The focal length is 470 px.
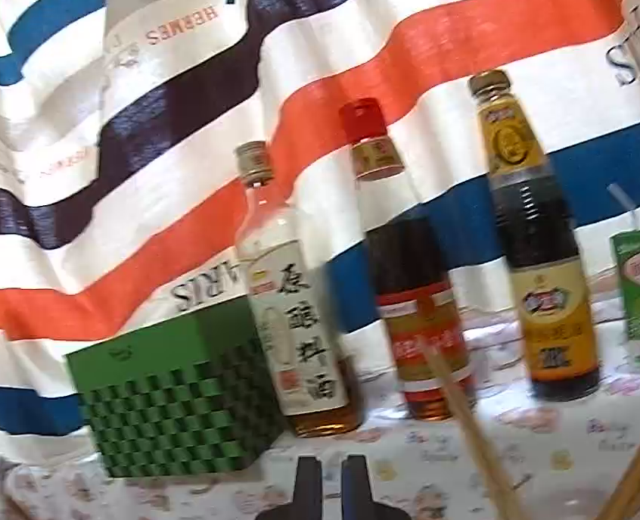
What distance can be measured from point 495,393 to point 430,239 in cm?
13.5

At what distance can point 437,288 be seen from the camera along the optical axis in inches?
13.19

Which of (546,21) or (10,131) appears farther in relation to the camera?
(10,131)

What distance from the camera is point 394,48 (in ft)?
1.18

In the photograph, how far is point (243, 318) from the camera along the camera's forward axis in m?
0.40

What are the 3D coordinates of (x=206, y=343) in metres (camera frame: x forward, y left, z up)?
(0.340, 0.086, -0.061)

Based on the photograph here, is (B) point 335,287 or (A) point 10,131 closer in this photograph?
(B) point 335,287

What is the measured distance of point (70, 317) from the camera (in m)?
0.47

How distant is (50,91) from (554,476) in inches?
26.02

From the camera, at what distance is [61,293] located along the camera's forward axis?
0.47 metres

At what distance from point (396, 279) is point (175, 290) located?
0.906ft

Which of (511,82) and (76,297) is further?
(76,297)

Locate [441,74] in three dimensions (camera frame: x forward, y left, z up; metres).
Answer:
(0.334, -0.092, 0.148)

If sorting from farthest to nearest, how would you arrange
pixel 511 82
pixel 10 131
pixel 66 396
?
pixel 10 131 → pixel 66 396 → pixel 511 82

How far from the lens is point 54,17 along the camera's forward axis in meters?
0.45

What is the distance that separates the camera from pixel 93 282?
1.525 feet

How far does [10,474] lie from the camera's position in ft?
1.62

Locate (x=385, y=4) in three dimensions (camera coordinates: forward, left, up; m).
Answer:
(0.344, -0.052, 0.218)

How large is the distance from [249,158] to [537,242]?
237 mm

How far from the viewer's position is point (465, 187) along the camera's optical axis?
0.34 meters

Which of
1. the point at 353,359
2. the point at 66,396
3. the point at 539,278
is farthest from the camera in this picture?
the point at 66,396

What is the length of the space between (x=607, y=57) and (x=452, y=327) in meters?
0.27

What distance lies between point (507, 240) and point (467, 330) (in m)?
0.14
